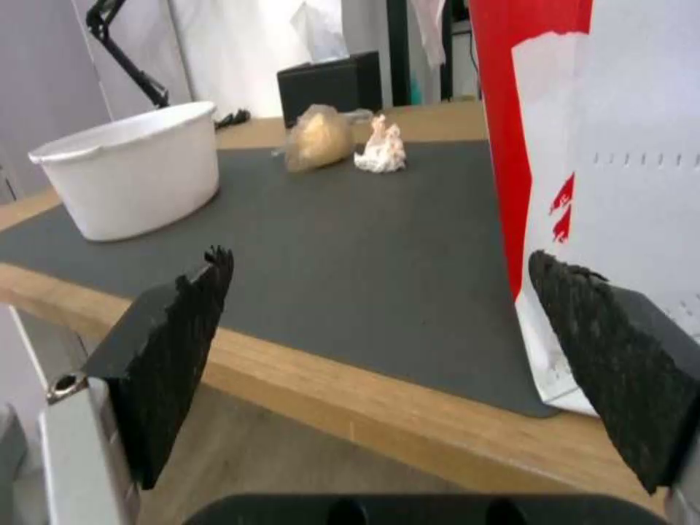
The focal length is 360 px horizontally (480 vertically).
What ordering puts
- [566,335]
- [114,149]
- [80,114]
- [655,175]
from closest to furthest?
[566,335] < [655,175] < [114,149] < [80,114]

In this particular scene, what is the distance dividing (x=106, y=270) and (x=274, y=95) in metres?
0.684

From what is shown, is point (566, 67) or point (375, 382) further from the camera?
point (375, 382)

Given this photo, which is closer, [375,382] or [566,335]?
[566,335]

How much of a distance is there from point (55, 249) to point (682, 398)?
602 mm

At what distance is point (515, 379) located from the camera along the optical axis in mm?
198

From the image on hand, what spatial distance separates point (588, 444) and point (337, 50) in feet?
2.433

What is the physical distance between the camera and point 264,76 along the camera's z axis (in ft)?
3.171

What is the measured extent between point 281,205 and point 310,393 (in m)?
0.271

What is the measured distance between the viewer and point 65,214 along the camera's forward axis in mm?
570

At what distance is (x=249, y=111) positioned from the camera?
3.362 feet

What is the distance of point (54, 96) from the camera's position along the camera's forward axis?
3.541 feet

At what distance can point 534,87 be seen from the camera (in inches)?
6.29

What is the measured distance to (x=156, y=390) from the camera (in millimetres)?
79

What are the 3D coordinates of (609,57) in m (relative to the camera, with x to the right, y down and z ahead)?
(0.098, -0.059, 0.133)

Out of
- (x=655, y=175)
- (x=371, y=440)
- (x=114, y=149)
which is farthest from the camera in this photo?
(x=114, y=149)

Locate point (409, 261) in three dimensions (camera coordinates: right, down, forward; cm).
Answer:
(5.1, -0.1, 30.9)

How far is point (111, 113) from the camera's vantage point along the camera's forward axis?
1255mm

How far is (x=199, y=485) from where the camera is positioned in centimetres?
109.1

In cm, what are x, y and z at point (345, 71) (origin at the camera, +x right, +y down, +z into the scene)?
(-1.1, -29.4, 72.4)

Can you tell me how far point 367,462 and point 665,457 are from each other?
42.50 inches

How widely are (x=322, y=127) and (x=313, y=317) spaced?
312 millimetres
